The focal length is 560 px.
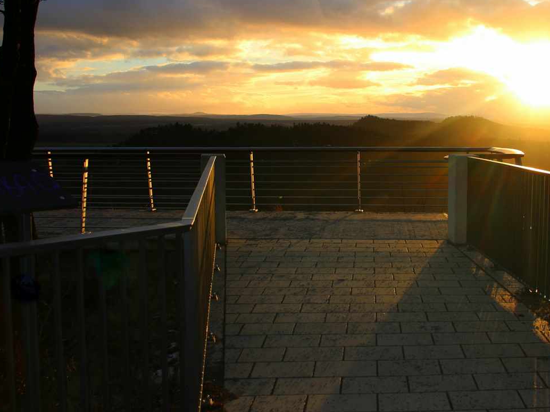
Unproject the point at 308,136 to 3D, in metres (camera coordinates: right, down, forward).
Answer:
(2.81, -5.71, 45.50)

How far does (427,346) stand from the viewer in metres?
3.87

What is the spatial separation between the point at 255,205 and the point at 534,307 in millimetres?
5830

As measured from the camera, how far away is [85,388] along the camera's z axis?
96.7 inches

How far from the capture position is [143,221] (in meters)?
9.93

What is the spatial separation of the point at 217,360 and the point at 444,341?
1.59 m

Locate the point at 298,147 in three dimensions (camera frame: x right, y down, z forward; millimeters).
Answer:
(356, -861, 8217)

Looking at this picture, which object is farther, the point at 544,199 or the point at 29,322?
the point at 544,199

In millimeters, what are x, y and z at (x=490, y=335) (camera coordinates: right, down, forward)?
(1575, 946, 3990)

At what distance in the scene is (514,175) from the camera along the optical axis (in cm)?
506

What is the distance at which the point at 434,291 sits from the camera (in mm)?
5071

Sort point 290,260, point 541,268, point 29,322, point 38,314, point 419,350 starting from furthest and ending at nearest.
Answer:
point 38,314 > point 290,260 > point 541,268 > point 419,350 > point 29,322

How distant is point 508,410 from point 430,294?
206 centimetres

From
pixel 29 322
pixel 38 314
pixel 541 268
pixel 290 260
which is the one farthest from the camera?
pixel 38 314

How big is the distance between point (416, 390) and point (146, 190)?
8.02 metres

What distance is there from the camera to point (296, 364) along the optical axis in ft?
12.2

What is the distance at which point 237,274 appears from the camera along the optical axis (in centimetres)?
592

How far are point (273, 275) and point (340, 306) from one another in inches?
46.7

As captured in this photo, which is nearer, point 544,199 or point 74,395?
point 544,199

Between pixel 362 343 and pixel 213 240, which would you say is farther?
pixel 213 240

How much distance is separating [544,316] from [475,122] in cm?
6320

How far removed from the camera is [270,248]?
22.9 ft

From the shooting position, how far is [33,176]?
286 centimetres
